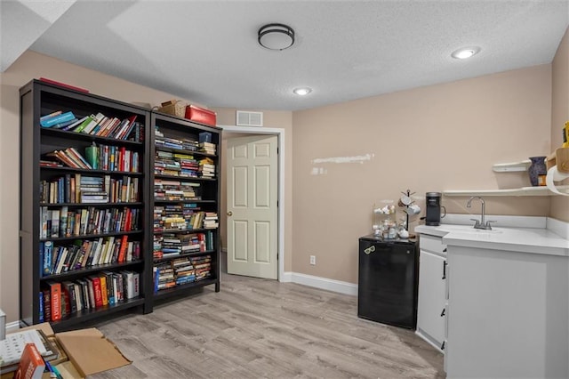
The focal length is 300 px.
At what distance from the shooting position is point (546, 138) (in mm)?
2709

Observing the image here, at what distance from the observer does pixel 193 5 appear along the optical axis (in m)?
1.95

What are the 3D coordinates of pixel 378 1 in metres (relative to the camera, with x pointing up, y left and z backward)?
(1.17, -0.58, -1.87)

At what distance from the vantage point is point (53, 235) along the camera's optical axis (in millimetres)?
2570

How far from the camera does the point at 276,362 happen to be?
2268mm

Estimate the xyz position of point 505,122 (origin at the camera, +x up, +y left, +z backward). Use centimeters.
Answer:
(64, -210, -287)

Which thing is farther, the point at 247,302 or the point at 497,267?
the point at 247,302

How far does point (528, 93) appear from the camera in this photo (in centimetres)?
277

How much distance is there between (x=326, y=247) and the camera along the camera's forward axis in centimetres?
407

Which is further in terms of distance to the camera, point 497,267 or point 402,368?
point 402,368

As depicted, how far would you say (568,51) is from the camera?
213cm

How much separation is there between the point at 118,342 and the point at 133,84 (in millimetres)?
2599

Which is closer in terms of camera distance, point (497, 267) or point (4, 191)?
point (497, 267)

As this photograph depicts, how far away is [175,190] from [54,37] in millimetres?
1769

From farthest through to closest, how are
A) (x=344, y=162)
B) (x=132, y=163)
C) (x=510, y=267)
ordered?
(x=344, y=162), (x=132, y=163), (x=510, y=267)

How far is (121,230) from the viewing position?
9.95ft

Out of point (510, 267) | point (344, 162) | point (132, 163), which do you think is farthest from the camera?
point (344, 162)

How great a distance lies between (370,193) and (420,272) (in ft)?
3.99

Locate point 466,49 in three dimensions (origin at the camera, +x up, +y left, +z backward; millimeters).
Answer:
(1146, -1487, -2469)

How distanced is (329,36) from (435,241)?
189 cm

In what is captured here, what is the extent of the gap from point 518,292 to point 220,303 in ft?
9.20

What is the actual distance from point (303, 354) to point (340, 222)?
1887 mm

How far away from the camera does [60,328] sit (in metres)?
2.55
